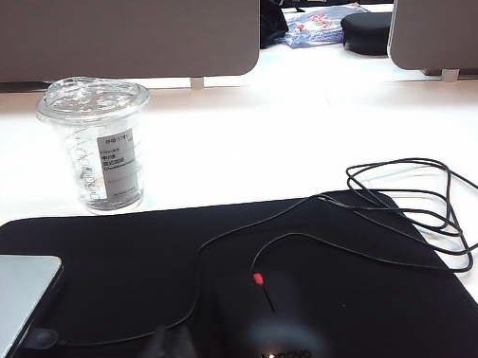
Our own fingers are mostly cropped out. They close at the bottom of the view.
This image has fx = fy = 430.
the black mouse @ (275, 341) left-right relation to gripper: right
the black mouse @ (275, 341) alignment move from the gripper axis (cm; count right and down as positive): [3.9, 11.2]
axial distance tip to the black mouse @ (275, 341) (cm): 8.9
